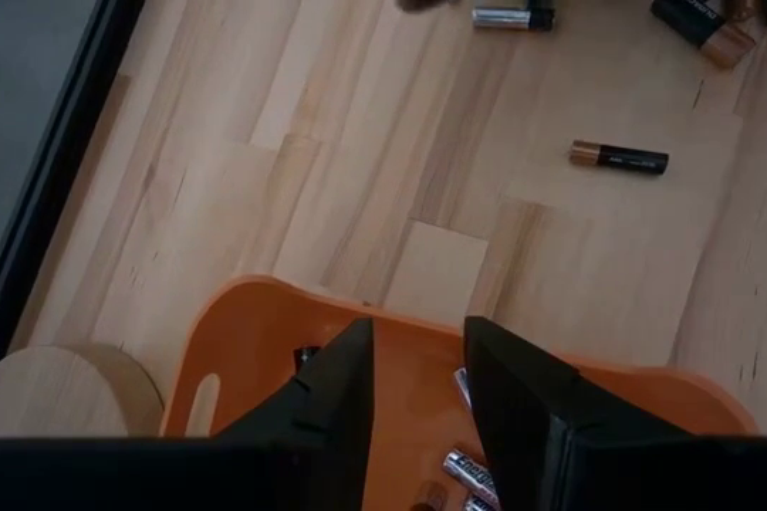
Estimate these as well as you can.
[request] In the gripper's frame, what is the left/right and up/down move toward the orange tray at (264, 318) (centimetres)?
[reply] Move the gripper 6 cm left and 4 cm down.
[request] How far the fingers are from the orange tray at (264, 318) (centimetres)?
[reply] The gap is 12 cm.
